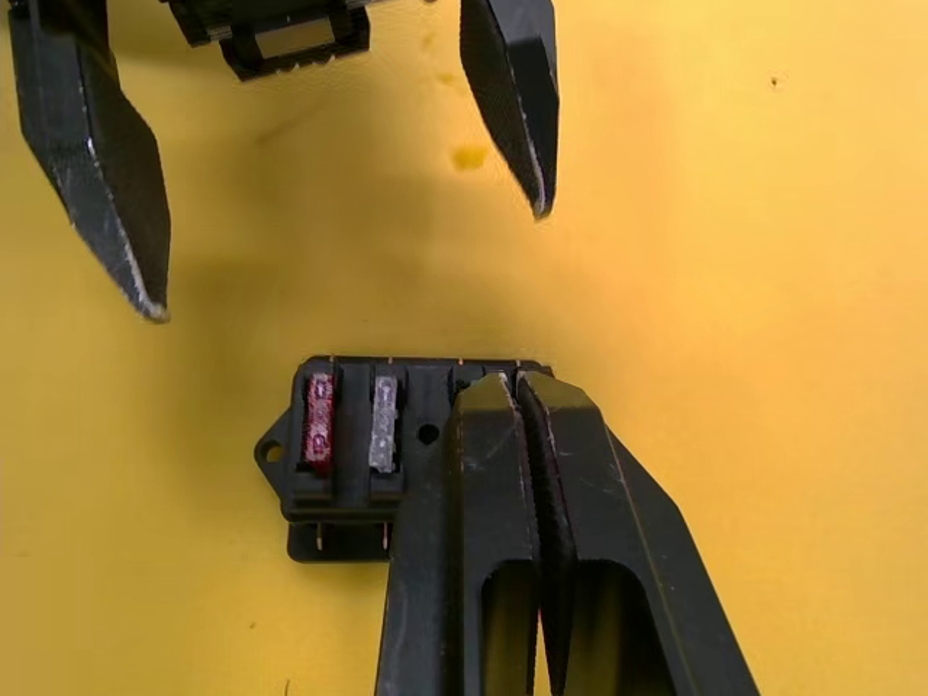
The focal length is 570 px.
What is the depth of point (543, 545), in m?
0.07
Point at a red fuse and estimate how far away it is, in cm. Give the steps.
Pixel: (321, 384)
Endpoints: (316, 471), (320, 372)
Size in pixels = √((320 - 316)² + (471 - 372)²) = 99 px
Real size ≈ 2.2 cm
Depth = focal length · real size / size in pixels = 570 · 2.2 / 99 = 12.7 cm
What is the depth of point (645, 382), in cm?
15.8
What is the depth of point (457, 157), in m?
0.18
